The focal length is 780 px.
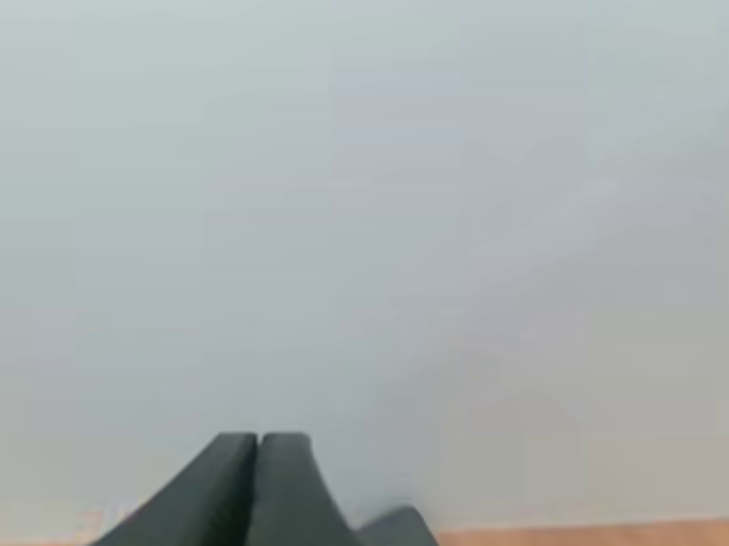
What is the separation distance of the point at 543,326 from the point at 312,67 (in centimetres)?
18.7

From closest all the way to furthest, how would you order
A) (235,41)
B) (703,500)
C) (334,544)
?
(334,544) < (235,41) < (703,500)

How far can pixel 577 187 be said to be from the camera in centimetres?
40.6

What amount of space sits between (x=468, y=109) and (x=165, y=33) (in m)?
0.152

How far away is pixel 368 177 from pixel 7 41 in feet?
0.622

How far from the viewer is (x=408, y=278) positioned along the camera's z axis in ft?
1.385

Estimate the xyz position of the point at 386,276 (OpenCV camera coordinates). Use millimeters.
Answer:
(12, 2, 422)

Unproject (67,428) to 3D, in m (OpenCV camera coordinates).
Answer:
(-0.170, 0.089, 0.440)

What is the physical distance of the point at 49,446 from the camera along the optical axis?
1.440ft

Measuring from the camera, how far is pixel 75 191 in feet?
1.322

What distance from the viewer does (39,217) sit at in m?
0.408

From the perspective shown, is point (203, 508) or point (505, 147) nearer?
point (203, 508)

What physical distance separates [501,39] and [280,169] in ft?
0.414

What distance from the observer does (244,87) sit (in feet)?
1.257

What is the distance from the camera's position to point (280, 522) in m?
0.090

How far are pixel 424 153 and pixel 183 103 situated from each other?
123 mm

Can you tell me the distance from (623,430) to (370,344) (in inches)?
5.97

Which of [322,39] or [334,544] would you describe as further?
[322,39]

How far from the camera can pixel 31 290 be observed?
1.387 ft

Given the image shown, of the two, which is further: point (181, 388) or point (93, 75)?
point (181, 388)

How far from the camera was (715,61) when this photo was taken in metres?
0.383

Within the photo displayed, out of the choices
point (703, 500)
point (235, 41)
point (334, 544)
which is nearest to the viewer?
point (334, 544)

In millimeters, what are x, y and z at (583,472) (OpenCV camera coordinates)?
(121, 111, 435)
